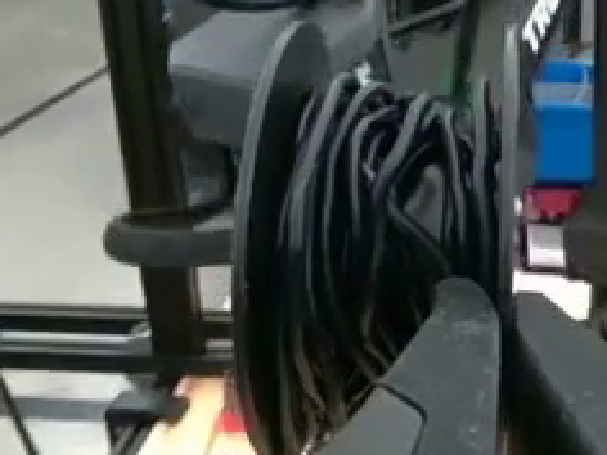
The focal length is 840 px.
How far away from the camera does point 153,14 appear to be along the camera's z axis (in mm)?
584

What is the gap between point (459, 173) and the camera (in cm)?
11.5

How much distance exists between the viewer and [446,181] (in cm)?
11.7

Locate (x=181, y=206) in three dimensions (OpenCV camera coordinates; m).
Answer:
(-0.088, -0.016, 0.639)

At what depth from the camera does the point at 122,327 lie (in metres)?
0.766

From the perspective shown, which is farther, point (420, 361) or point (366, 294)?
point (366, 294)

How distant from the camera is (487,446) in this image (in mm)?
65

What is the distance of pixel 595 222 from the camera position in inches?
22.49

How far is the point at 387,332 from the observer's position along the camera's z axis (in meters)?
0.118

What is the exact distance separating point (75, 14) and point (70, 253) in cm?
335.8

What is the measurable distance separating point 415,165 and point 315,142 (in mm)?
15

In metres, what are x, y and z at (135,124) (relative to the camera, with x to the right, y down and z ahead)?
(-0.118, -0.075, 0.617)

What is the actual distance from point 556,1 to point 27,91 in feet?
13.256

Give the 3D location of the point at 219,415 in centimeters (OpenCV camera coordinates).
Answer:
(-6.1, 14.3, 65.9)

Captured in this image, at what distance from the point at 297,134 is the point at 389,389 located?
2.25 inches

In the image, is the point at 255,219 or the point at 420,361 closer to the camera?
the point at 420,361

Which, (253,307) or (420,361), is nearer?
(420,361)

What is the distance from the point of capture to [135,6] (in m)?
0.578

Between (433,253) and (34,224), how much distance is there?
2833 millimetres

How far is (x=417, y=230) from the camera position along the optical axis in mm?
116

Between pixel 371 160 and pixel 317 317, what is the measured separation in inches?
0.92
